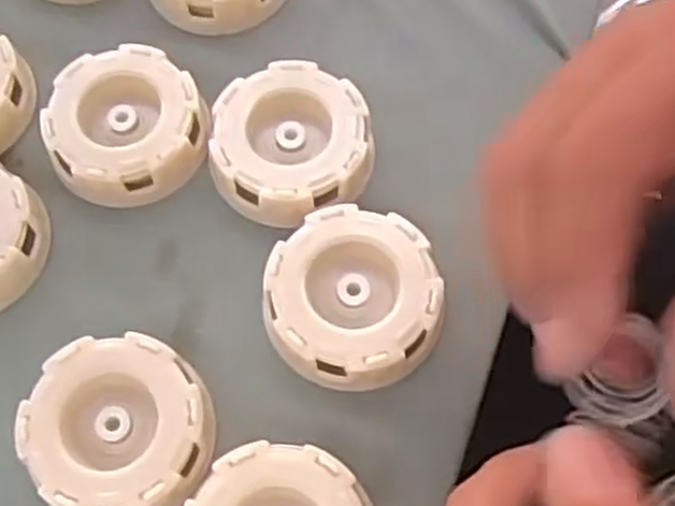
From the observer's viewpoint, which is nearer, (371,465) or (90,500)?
(90,500)

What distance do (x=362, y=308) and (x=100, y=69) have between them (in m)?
0.14

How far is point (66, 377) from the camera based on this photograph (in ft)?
0.89

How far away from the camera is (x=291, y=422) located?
0.952ft

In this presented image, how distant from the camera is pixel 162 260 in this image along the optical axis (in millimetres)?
312

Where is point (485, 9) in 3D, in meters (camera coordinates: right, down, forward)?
(0.061, -0.102, 0.355)

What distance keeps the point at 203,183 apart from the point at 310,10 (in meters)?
0.09

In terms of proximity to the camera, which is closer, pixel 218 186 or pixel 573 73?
pixel 573 73

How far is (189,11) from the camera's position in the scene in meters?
0.34

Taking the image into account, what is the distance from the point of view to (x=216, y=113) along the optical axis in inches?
12.40

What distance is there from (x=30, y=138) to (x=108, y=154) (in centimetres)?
4.4

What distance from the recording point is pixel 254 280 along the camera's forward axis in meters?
0.31

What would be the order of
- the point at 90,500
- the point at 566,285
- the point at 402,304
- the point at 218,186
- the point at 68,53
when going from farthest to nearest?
the point at 68,53 → the point at 218,186 → the point at 402,304 → the point at 90,500 → the point at 566,285

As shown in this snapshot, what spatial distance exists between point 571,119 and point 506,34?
0.16m

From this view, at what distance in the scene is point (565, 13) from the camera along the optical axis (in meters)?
0.35

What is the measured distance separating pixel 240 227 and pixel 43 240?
0.07m

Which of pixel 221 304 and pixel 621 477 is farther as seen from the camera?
pixel 221 304

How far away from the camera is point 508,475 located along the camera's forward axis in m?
0.23

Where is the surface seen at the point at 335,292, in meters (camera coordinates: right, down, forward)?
(-0.001, 0.014, 0.296)

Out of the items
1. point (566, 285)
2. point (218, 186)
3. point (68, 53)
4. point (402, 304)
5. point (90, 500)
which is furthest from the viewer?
point (68, 53)

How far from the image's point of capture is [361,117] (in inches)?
12.35

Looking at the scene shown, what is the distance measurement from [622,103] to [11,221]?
209mm

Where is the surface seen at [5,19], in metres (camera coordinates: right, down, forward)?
(-0.143, -0.101, 0.353)
